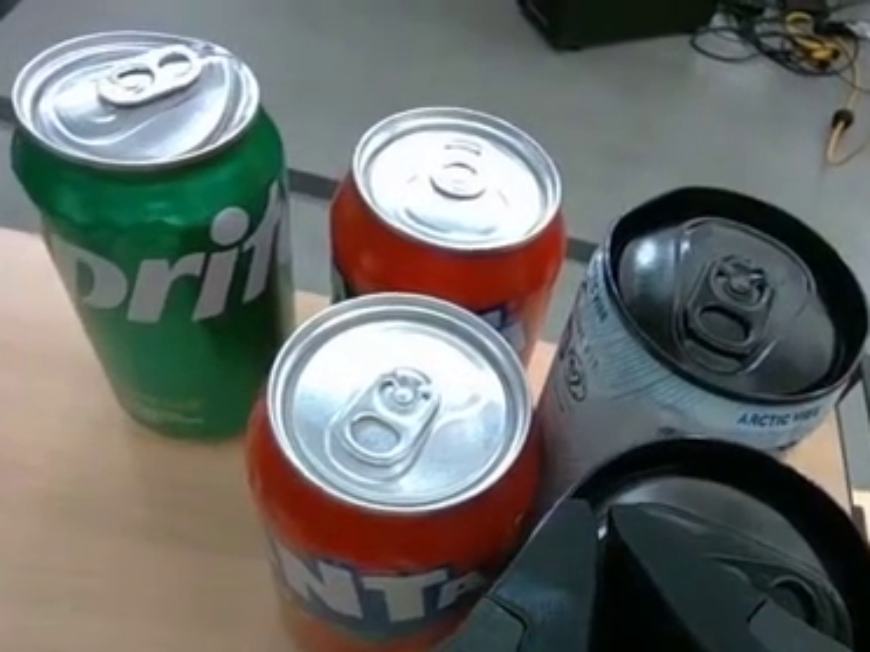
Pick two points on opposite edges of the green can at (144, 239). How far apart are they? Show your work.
Physical span ≈ 6.3 cm
Opposite edges: (62, 276), (283, 179)
Span in the image = √((283 - 62)² + (276 - 179)²) = 241 px
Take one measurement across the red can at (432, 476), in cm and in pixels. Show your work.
Physical span ≈ 5.8 cm
Opposite edges: (263, 519), (538, 450)
Span in the image = √((538 - 263)² + (519 - 450)²) = 284 px
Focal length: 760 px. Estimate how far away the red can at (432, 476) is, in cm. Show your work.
Depth = focal length · physical span / span in the image = 760 · 5.8 / 284 = 15.5 cm
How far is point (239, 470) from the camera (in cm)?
27.1
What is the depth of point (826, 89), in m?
2.368
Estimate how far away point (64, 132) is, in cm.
18.0
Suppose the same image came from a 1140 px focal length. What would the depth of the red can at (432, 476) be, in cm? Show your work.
Depth = focal length · physical span / span in the image = 1140 · 5.8 / 284 = 23.3 cm
